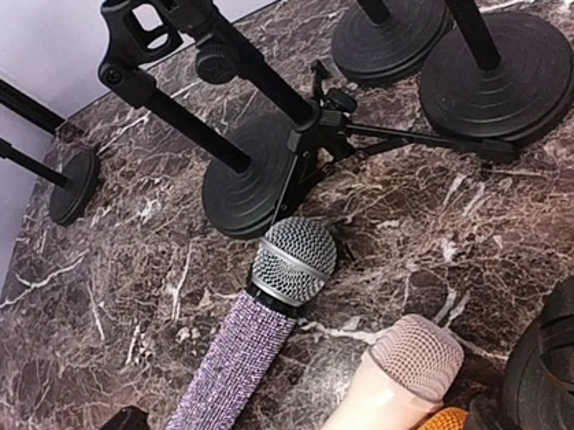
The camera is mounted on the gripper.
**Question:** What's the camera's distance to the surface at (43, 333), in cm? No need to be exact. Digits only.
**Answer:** 53

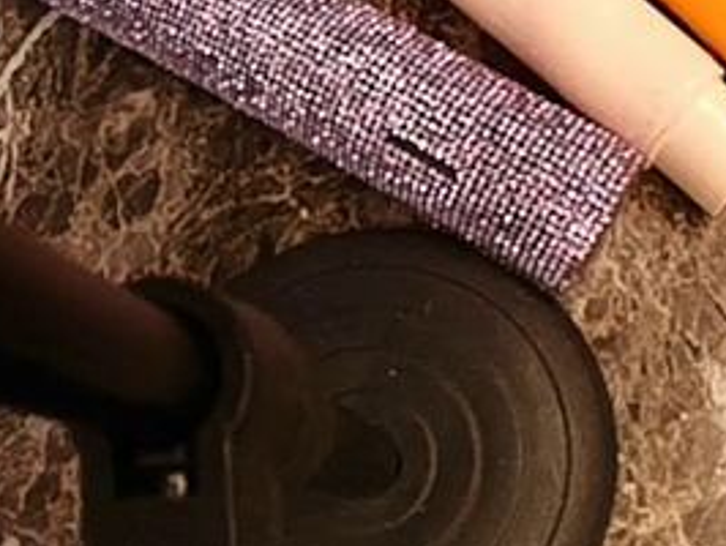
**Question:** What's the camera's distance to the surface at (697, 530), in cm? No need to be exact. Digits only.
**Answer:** 21

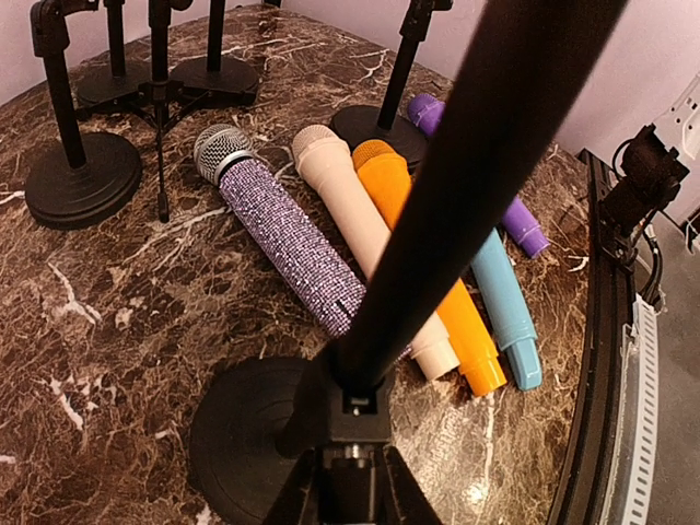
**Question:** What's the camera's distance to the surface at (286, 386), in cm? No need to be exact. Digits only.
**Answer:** 21

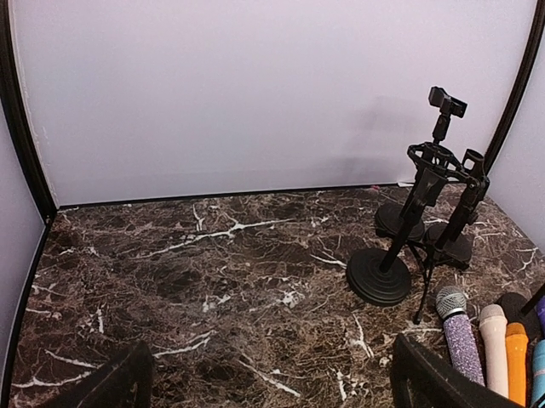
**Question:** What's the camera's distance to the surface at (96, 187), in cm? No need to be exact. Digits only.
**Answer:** 51

